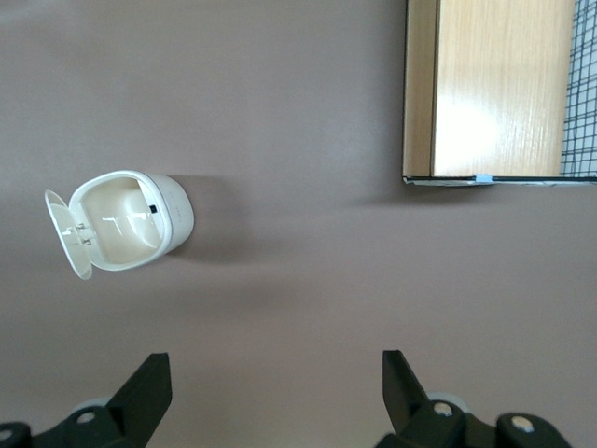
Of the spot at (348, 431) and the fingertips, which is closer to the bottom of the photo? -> The spot at (348, 431) is closer to the bottom edge than the fingertips.
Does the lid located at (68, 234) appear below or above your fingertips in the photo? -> The lid located at (68, 234) appears above the fingertips in the photo.
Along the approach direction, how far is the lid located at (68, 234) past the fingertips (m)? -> About 0.285 meters along the axis.
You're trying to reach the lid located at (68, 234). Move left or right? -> The lid located at (68, 234)? left.
